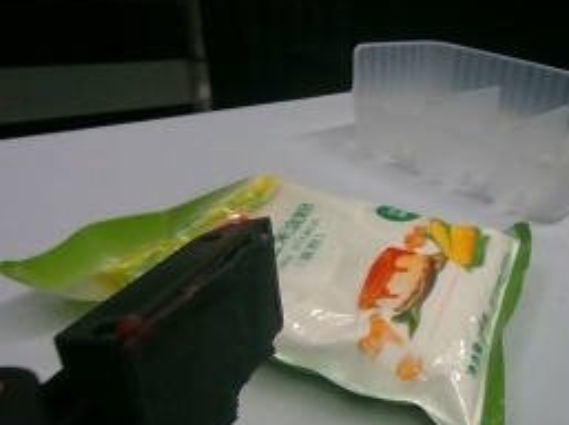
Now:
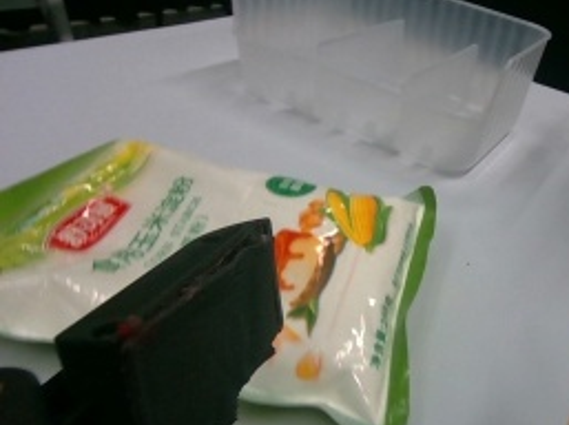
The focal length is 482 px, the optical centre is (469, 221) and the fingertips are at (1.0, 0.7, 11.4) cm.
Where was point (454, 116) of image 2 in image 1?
[547, 165]
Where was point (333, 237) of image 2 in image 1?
[435, 256]
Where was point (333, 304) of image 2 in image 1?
[433, 313]
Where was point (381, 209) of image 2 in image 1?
[480, 237]
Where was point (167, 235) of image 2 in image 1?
[289, 249]
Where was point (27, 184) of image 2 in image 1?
[184, 204]
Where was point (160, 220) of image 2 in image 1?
[284, 237]
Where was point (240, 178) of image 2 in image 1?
[353, 205]
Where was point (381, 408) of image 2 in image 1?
[477, 416]
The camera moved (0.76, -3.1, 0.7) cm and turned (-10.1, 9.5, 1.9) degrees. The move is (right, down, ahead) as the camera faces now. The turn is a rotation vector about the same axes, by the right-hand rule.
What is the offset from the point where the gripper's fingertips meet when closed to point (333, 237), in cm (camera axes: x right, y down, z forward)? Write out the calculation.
Match in image 1: (435, 256)
Lens distortion: small
Corrected for the turn = (435, 256) rotated by (10.1, -9.5, -1.9) degrees = (352, 173)
Shift in y = 173 - 237 = -64 px
Pixels from centre = 173 - 221 = -48 px
Depth = (focal length * move down - pixels from centre * move ahead) / shift = (482 * (-3.1) - (-48) * 0.7) / (-64) = (-1494.2 - (-33.6)) / (-64) = -1460.6 / (-64) = 22.8 cm
Right of the camera = (x - centre x) * depth / focal length = (333 - 469) * 22.8 / 482 = -6.4 cm
Down from the camera = (y - centre y) * depth / focal length = (237 - 221) * 22.8 / 482 = 0.8 cm
From the fingertips = (right, down, depth) - fingertips = (-6.4, 0.8, 22.8) - (1.0, 0.7, 11.4) = (-7.4, 0.1, 11.4) cm
If I closed now, would that point be between the fingertips? no
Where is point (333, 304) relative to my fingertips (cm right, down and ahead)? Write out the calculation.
Match in image 1: (433, 313)
Lens distortion: small
Corrected for the turn = (433, 313) rotated by (10.1, -9.5, -1.9) degrees = (354, 230)
Shift in y = 230 - 304 = -74 px
Pixels from centre = 230 - 221 = 9 px
Depth = (focal length * move down - pixels from centre * move ahead) / shift = (482 * (-3.1) - 9 * 0.7) / (-74) = (-1494.2 - 6.3) / (-74) = -1500.5 / (-74) = 20.3 cm
Right of the camera = (x - centre x) * depth / focal length = (333 - 469) * 20.3 / 482 = -5.7 cm
Down from the camera = (y - centre y) * depth / focal length = (304 - 221) * 20.3 / 482 = 3.5 cm
From the fingertips = (right, down, depth) - fingertips = (-5.7, 3.5, 20.3) - (1.0, 0.7, 11.4) = (-6.7, 2.8, 8.9) cm
If I closed now, would that point be between the fingertips? no
